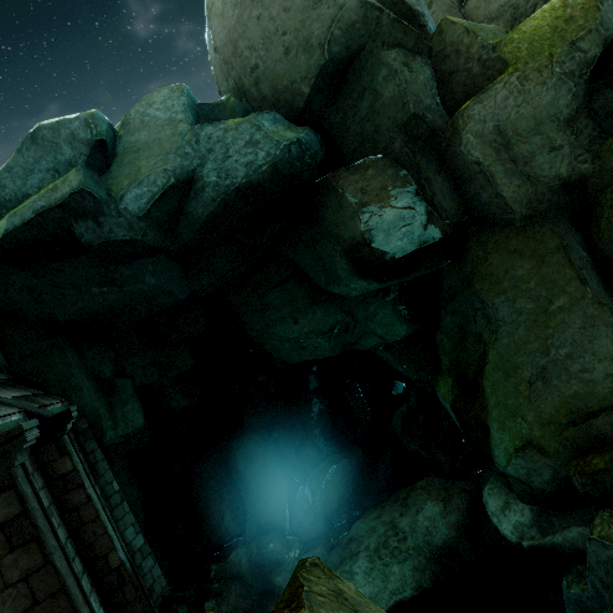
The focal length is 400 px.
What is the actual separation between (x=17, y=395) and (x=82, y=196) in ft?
15.4

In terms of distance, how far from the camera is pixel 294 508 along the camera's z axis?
2290cm

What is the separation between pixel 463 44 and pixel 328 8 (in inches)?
139

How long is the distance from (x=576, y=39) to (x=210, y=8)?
855 cm

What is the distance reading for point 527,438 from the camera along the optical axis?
8588mm

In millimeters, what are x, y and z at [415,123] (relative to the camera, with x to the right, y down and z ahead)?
(2474, -4224, 9139)

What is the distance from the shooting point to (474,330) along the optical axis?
1043 centimetres

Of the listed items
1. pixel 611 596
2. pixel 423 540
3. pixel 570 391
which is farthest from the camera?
pixel 423 540

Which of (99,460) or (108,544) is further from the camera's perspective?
(99,460)

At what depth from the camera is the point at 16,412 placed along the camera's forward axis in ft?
23.6

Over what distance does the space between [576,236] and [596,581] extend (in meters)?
6.27

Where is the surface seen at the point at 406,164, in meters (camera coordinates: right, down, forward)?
(2.34, -3.38, 9.44)

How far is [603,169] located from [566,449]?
5738mm

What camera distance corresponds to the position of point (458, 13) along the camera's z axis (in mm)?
12436

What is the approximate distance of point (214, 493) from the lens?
1993 cm

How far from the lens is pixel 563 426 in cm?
829

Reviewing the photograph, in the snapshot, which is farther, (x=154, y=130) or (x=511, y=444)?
(x=154, y=130)

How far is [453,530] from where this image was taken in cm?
1267

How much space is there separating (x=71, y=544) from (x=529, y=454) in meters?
9.00

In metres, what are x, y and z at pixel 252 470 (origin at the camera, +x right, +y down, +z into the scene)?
(-2.88, 8.57, 20.97)

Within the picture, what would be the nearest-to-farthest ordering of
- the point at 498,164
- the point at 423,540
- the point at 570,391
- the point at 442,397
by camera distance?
the point at 570,391
the point at 498,164
the point at 442,397
the point at 423,540

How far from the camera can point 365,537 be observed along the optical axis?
13.8 metres
